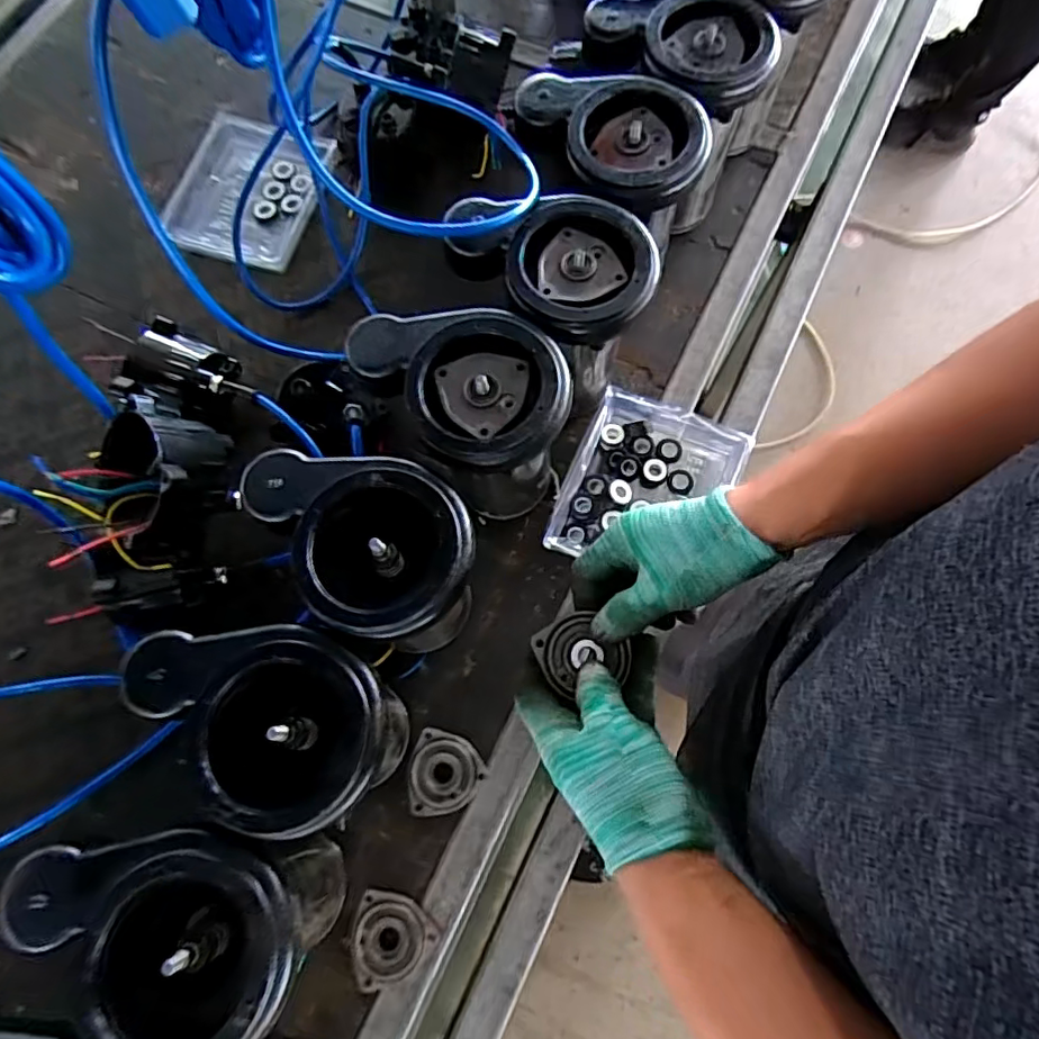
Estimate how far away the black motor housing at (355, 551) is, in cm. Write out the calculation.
Edge pixels: (240, 509), (467, 510)
Actual size ≈ 16.0 cm
Size in the image = √((467 − 240)² + (510 − 509)²) = 227 px
Focal length ≈ 630 px
Depth = focal length × actual size / size in the image = 630 × 16.0 / 227 = 44.4 cm
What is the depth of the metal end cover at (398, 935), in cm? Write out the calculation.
Edge pixels: (376, 889), (376, 993)
Actual size ≈ 8.3 cm
Size in the image = 993 − 889 = 104 px
Depth = focal length × actual size / size in the image = 630 × 8.3 / 104 = 50.3 cm
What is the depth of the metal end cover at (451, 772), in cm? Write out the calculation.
Edge pixels: (436, 728), (436, 817)
Actual size ≈ 7.6 cm
Size in the image = 817 − 728 = 89 px
Depth = focal length × actual size / size in the image = 630 × 7.6 / 89 = 53.8 cm
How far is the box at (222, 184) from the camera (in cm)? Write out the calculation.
Edge pixels: (273, 126), (216, 260)
Actual size ≈ 16.2 cm
Size in the image = √((273 − 216)² + (260 − 126)²) = 146 px
Depth = focal length × actual size / size in the image = 630 × 16.2 / 146 = 69.9 cm
